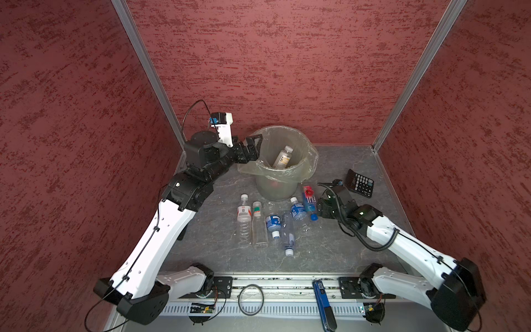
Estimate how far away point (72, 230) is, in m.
0.568
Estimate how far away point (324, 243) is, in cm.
87.1
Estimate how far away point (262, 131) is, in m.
0.910
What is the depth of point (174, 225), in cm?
40.7
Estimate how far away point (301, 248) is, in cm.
85.5
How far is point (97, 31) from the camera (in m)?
0.649
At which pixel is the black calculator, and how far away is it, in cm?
(354, 182), 104.1 cm
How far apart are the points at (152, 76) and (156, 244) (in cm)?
82.6
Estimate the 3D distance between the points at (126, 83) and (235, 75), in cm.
43.3
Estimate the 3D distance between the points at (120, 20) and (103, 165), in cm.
53.8
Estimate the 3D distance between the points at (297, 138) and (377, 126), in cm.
56.1
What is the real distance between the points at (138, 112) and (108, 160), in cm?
26.2
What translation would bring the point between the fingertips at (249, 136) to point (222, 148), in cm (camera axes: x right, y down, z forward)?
-5.8, 4.5, -9.9
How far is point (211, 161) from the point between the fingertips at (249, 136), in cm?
20.2
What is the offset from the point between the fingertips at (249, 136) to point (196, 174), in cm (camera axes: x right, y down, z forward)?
-10.2, 10.9, -16.6
